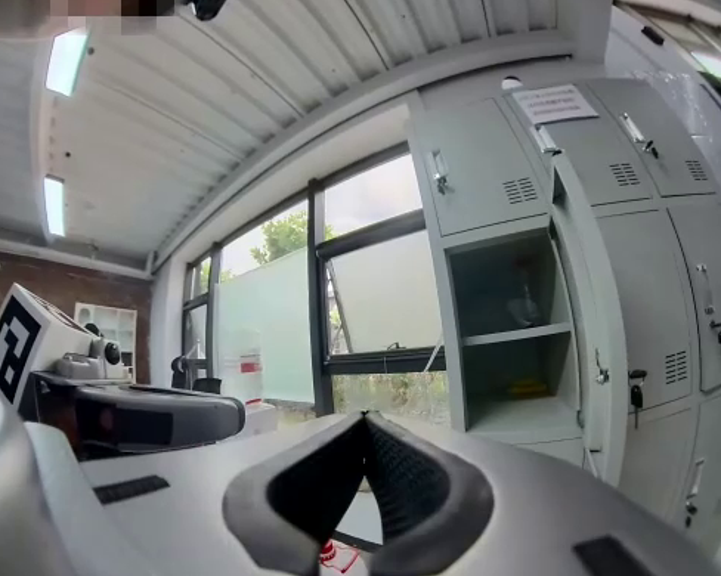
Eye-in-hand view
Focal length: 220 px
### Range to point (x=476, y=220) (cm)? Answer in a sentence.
In camera coordinates, point (x=476, y=220) has a depth of 47.2 cm.

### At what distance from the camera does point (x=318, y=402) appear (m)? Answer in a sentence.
The distance between the lens and point (x=318, y=402) is 1.396 m.

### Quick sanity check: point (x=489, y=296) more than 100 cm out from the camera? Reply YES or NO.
NO.

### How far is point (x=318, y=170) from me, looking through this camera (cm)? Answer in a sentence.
From the viewpoint of this photo, point (x=318, y=170) is 176.4 cm away.

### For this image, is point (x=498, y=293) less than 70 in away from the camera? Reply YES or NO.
YES.

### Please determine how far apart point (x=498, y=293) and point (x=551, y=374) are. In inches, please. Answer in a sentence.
The estimated distance from point (x=551, y=374) to point (x=498, y=293) is 12.6 in.

